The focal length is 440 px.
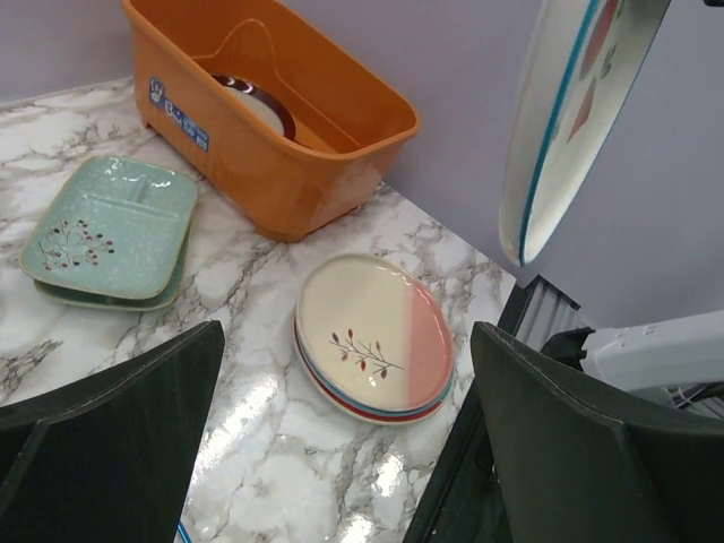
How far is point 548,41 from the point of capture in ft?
0.396

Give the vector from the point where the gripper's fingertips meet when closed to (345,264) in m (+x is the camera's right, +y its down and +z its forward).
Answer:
(-0.019, -0.035, 0.418)

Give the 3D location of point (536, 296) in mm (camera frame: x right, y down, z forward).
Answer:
(301, 35, 775)

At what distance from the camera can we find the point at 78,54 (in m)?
0.630

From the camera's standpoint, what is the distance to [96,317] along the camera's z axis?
44.9 cm

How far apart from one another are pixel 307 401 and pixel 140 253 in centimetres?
24.4

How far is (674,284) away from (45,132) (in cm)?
94.4

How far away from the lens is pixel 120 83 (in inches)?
27.47

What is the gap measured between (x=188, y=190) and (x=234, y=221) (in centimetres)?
7.4

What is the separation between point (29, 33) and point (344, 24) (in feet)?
1.455

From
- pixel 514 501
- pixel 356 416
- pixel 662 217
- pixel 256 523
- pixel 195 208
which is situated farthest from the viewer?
pixel 662 217

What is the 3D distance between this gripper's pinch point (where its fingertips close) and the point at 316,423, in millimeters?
352

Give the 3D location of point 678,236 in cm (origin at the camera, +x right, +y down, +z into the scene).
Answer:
(47.6, -6.1, 66.7)

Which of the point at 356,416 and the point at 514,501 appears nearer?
the point at 514,501

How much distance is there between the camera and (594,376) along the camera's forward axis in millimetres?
450

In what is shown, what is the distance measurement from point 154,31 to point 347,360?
445 mm

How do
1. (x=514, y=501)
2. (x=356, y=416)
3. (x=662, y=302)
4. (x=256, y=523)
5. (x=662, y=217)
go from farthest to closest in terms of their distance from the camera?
(x=662, y=302) → (x=662, y=217) → (x=356, y=416) → (x=256, y=523) → (x=514, y=501)

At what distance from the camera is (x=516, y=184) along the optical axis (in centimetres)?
14.7

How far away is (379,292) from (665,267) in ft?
1.564

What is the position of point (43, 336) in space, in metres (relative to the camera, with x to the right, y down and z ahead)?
(-0.306, 0.057, 0.417)

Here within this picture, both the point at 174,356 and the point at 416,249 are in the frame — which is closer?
the point at 174,356

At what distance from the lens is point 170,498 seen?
0.363 ft

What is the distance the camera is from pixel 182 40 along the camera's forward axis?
0.668 m

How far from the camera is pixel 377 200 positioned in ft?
2.525

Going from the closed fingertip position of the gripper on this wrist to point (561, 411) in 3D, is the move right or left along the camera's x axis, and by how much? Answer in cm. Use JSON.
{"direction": "right", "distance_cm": 4.3}

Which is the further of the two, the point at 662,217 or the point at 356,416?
the point at 662,217

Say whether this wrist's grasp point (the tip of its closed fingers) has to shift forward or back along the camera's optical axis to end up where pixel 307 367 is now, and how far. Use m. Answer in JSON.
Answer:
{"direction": "forward", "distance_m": 0.324}
